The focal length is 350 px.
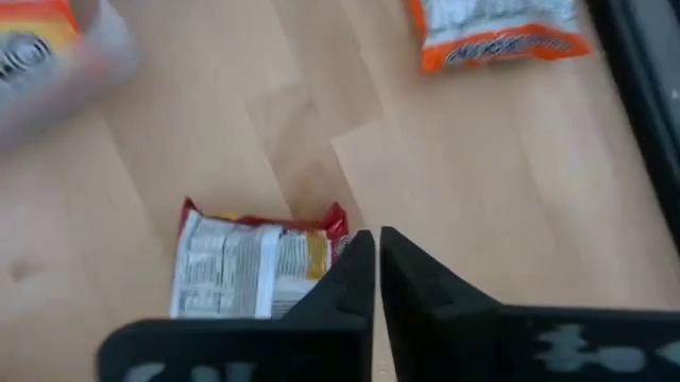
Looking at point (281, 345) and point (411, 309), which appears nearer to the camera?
point (281, 345)

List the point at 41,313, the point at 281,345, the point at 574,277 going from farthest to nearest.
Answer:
1. the point at 574,277
2. the point at 41,313
3. the point at 281,345

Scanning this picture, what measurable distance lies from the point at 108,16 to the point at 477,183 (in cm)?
28.3

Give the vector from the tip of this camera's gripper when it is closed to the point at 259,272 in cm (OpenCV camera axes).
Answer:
(-6.0, 3.2, 10.6)

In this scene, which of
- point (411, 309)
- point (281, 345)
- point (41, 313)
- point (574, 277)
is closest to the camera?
point (281, 345)

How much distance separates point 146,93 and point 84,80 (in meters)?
0.04

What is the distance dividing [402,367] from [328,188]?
19.4cm

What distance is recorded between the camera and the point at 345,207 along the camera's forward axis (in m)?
0.27

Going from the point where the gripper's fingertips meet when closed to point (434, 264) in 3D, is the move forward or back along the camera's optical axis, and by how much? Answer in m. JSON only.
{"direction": "back", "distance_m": 0.030}

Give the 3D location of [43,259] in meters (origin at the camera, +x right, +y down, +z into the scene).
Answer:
(-0.204, 0.047, 0.235)

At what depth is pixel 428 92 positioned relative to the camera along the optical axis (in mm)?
275

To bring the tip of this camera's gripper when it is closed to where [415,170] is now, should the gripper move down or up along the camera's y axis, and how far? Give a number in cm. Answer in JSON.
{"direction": "up", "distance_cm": 3.6}

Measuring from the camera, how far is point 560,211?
0.29m

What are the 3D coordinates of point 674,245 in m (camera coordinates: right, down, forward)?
(0.294, 0.047, 0.300)

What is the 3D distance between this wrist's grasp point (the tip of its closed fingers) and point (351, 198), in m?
0.16

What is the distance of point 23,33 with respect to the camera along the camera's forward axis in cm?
19.4

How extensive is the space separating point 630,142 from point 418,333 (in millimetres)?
340

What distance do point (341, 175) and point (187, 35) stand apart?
6.03 inches

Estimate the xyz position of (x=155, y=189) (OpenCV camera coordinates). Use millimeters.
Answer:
(-132, -2, 247)

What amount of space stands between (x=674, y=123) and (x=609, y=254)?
12.0 cm

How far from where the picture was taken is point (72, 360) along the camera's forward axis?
0.24 meters

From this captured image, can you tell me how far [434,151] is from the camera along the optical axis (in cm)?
27.5

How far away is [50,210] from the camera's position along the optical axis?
23.7cm

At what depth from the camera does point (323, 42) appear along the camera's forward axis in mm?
265

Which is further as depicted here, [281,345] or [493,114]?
[493,114]

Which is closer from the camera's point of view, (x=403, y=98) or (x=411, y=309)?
(x=411, y=309)

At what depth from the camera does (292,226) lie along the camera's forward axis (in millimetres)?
245
